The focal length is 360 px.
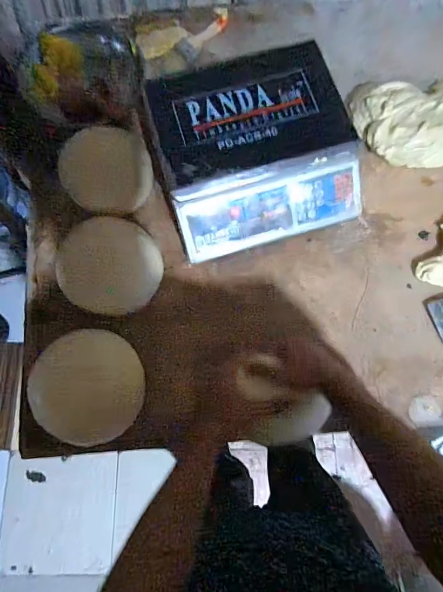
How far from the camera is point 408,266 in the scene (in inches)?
25.53

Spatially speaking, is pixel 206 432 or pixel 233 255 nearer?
pixel 206 432

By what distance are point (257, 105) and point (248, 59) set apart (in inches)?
4.41

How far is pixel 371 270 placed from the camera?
657 mm

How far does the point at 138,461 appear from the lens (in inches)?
53.35

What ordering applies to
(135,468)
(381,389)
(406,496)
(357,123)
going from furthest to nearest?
1. (135,468)
2. (357,123)
3. (381,389)
4. (406,496)

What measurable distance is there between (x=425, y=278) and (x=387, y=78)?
0.48 metres

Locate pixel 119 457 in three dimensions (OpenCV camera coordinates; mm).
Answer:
(-386, 607, 1350)

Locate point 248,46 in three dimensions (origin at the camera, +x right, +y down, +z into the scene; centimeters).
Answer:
(5.7, -52.8, 76.1)

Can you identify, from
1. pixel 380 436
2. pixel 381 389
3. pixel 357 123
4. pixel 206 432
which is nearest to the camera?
pixel 380 436

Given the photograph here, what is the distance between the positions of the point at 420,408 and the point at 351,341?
0.15 metres

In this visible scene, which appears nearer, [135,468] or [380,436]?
[380,436]

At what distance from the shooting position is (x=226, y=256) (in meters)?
0.66

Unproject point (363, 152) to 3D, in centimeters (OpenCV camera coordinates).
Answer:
(27.6, -27.8, 69.5)

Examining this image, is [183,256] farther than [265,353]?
Yes

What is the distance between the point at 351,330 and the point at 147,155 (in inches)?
19.46

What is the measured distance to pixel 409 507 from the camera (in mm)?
386

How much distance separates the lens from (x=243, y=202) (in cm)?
60.3

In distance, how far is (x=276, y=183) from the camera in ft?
1.96

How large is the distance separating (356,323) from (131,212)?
1.488 ft

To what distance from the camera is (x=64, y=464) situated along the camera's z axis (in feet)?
4.44

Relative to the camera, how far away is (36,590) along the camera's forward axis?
1261 millimetres

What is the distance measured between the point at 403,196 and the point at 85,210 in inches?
23.51
